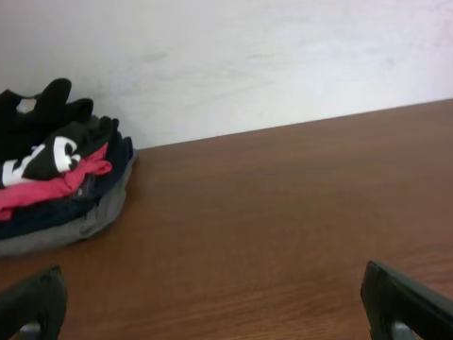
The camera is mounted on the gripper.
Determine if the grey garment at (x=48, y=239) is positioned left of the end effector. Yes
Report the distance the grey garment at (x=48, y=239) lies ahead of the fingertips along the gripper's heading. 0.229 meters
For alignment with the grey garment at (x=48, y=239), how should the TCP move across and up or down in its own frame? Left by 0.207 meters, down by 0.169 meters
